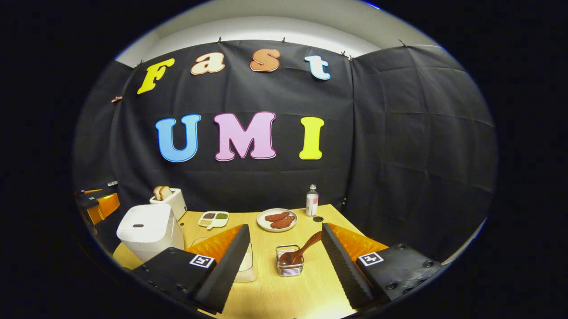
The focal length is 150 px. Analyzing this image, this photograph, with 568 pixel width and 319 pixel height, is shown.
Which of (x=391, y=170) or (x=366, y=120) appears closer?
(x=391, y=170)

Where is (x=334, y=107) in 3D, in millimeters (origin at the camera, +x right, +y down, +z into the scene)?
(386, -463, 1000)

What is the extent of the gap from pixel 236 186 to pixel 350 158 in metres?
0.882

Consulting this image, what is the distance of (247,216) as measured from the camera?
2.358 ft

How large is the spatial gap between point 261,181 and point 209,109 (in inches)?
23.70

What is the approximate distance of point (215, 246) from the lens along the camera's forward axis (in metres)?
0.084

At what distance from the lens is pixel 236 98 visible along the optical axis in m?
0.773

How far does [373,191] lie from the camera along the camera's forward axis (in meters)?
0.848

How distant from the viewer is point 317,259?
0.385 meters

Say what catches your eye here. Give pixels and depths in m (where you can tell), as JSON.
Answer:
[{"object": "smooth pale wood-look table", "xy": [288, 293]}, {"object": "glossy dark wooden spoon", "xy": [302, 250], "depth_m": 0.322}, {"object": "smooth white plastic rice cooker", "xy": [147, 231]}, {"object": "shiny wire-metal chopstick holder", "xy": [291, 268]}]

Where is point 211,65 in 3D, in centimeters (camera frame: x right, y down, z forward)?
(-48.7, -72.0, 67.5)

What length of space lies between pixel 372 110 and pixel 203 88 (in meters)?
1.181

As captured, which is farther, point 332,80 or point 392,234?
point 332,80

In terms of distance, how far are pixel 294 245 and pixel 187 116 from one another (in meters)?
0.916

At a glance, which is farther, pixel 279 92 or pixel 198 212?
pixel 279 92

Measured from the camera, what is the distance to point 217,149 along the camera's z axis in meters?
0.783

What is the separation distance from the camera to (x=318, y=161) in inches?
38.22

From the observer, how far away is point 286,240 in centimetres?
51.5
